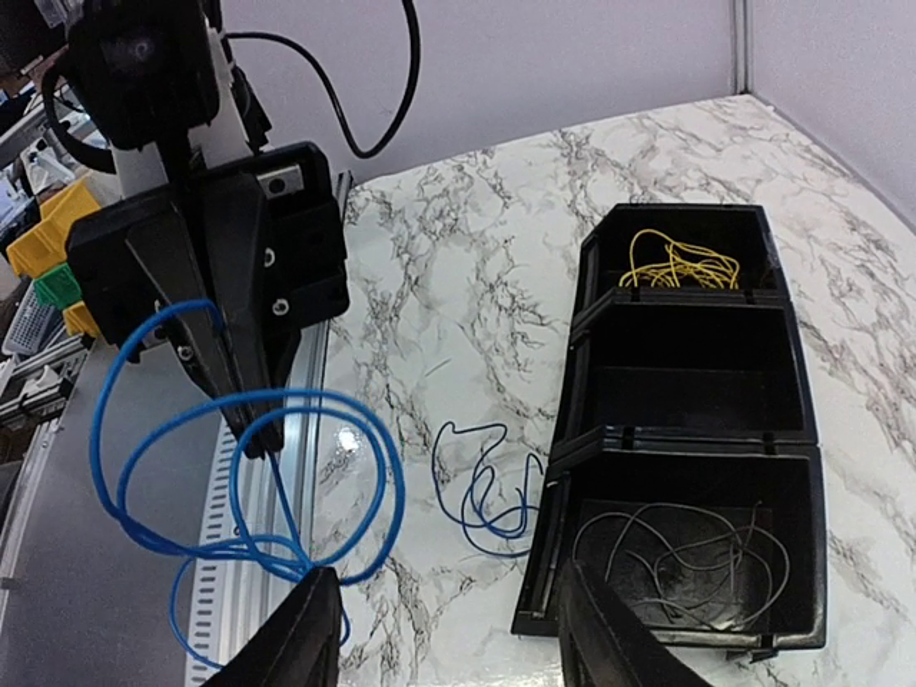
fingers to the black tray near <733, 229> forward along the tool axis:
0.331m
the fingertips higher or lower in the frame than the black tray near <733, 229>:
Lower
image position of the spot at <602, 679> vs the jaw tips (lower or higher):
Lower
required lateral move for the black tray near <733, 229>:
Right
